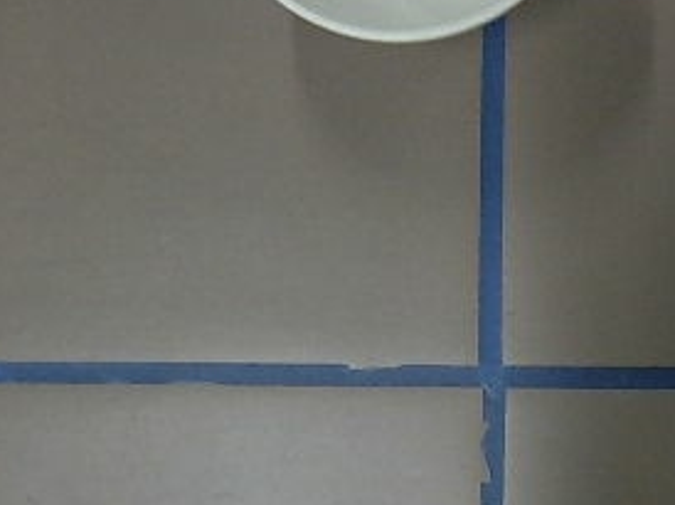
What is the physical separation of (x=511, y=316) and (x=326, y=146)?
0.347 feet

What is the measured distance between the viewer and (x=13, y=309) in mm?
494

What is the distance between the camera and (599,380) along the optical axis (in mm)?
479

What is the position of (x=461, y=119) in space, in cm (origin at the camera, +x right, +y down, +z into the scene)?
(5.2, -5.5, 48.0)

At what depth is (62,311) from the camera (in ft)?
1.617

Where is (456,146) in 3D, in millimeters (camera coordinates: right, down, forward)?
(50, -44, 480)

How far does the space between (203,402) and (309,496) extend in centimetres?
6.1

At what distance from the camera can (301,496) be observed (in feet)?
1.598

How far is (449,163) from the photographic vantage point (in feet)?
1.575

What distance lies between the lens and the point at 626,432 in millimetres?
477

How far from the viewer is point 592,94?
475 millimetres

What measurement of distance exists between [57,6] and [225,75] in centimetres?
7.5

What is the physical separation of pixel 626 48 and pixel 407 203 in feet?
0.362

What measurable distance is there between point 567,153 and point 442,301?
8.1 centimetres

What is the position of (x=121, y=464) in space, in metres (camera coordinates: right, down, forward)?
(-0.093, 0.092, 0.492)

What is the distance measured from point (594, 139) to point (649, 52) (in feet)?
0.135

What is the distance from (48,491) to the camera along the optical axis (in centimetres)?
49.4

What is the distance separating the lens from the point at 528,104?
477 mm
